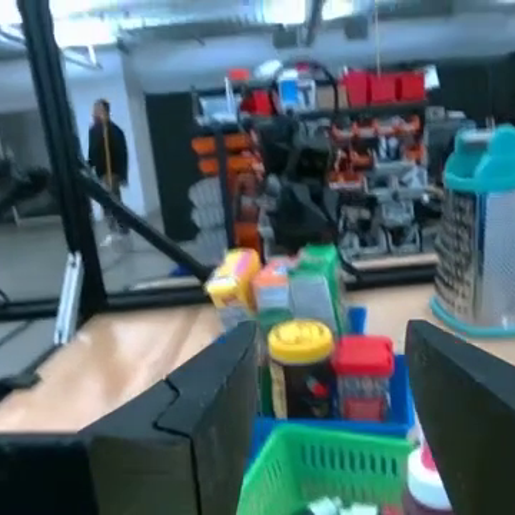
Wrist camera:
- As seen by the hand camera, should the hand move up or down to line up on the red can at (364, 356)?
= down
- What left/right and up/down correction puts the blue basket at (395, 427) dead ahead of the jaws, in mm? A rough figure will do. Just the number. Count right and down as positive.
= (64, 160)
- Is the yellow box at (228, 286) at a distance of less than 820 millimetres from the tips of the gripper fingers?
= yes
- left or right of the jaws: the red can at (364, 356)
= right
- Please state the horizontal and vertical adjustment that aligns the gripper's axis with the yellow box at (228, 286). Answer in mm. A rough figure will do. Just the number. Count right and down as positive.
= (-67, 123)
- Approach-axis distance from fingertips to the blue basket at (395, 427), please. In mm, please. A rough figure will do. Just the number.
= 161
